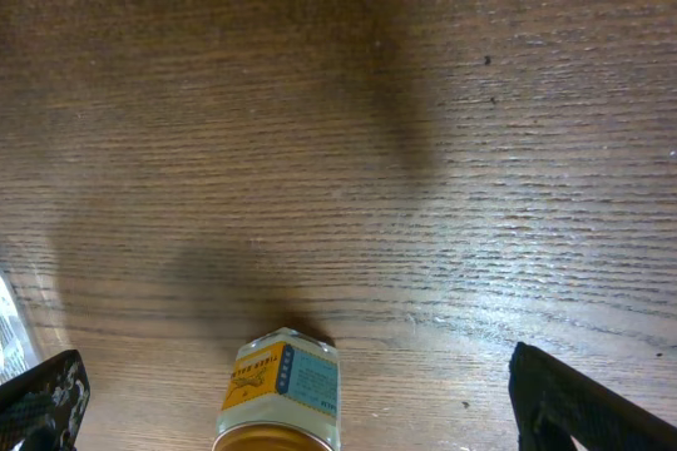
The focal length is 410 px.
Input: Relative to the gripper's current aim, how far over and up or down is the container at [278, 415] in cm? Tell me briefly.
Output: Translate 0.1 cm to the left and 3.1 cm down.
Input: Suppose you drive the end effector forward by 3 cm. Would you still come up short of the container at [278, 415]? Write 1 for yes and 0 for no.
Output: 0
